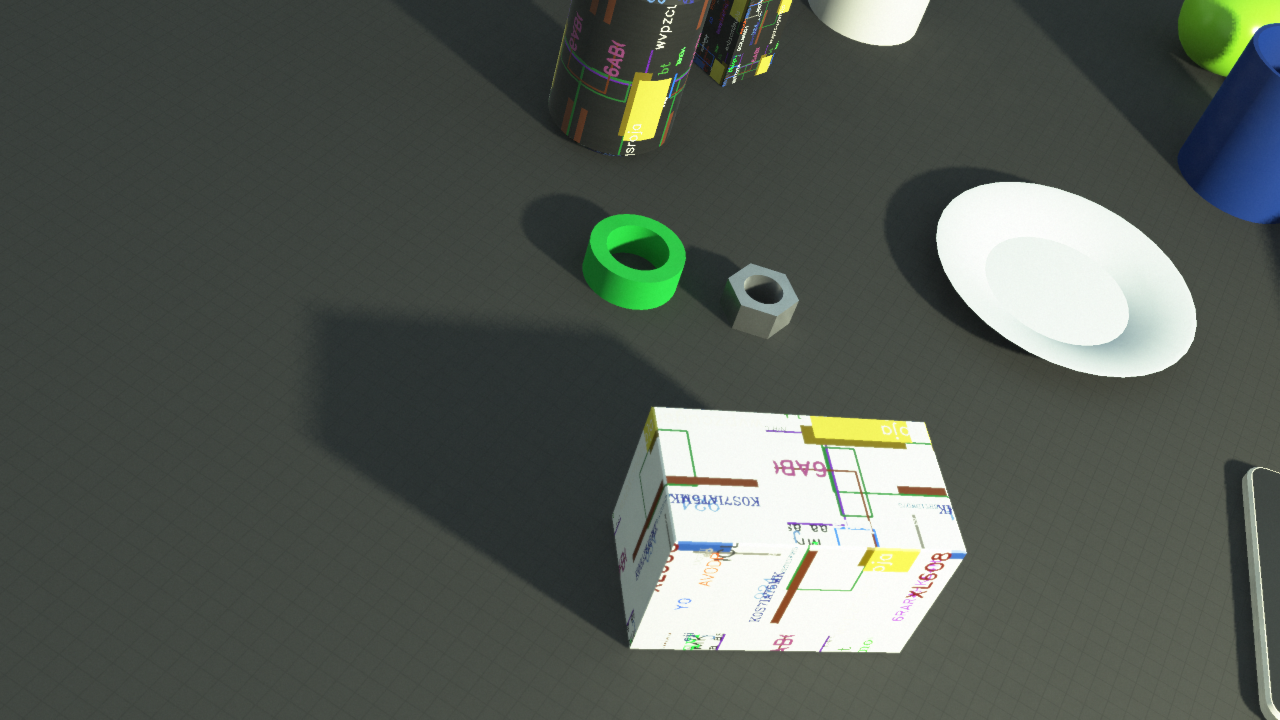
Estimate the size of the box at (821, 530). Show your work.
Physical span ≈ 14.2 cm
Endpoints: (614, 527), (959, 533)
Span in pixels = sqrt((959 - 614)^2 + (533 - 527)^2) = 345 px
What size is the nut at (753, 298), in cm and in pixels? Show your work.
Physical span ≈ 3.6 cm
Endpoints: (724, 289), (793, 312)
Span in pixels = sqrt((793 - 724)^2 + (312 - 289)^2) = 73 px
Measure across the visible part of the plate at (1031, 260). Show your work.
Physical span ≈ 14.8 cm
Endpoints: (943, 211), (1188, 347)
Span in pixels = sqrt((1188 - 943)^2 + (347 - 211)^2) = 280 px
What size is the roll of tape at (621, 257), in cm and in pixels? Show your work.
Physical span ≈ 4.7 cm
Endpoints: (588, 246), (679, 277)
Span in pixels = sqrt((679 - 588)^2 + (277 - 246)^2) = 96 px
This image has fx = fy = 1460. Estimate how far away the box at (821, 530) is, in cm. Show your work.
Depth = focal length * physical span / span in pixels = 1460 * 14.2 / 345 = 60.1 cm
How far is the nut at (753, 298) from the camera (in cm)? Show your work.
Depth = focal length * physical span / span in pixels = 1460 * 3.6 / 73 = 72.0 cm
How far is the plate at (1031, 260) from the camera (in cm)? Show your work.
Depth = focal length * physical span / span in pixels = 1460 * 14.8 / 280 = 77.2 cm
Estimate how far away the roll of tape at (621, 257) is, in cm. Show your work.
Depth = focal length * physical span / span in pixels = 1460 * 4.7 / 96 = 71.5 cm
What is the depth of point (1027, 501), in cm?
69.4
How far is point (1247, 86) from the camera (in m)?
0.859
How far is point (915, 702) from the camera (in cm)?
60.3
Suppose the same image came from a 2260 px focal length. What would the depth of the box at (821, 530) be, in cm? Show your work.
Depth = focal length * physical span / span in pixels = 2260 * 14.2 / 345 = 93.0 cm
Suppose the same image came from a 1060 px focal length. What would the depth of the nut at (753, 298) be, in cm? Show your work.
Depth = focal length * physical span / span in pixels = 1060 * 3.6 / 73 = 52.3 cm
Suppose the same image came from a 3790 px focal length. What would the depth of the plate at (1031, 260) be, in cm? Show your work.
Depth = focal length * physical span / span in pixels = 3790 * 14.8 / 280 = 200.3 cm
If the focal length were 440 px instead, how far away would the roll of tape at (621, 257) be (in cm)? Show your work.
Depth = focal length * physical span / span in pixels = 440 * 4.7 / 96 = 21.5 cm
